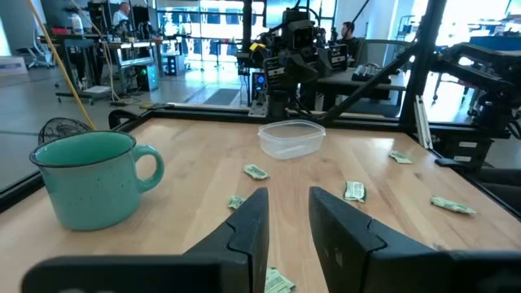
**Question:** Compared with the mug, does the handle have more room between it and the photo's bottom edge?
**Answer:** Yes

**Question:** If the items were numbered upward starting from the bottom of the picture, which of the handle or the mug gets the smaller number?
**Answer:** The mug

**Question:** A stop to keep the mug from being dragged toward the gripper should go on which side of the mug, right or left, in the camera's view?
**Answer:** Right

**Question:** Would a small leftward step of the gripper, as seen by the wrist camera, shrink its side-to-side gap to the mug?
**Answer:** Yes

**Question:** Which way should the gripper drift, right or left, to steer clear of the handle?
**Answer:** Right

